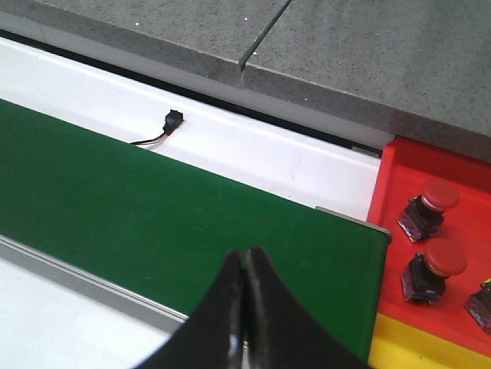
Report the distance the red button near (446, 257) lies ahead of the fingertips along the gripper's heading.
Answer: 20 cm in the pointing direction.
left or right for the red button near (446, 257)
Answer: I'm going with right.
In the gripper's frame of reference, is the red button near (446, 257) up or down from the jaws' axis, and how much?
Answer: You'd move 12 cm down.
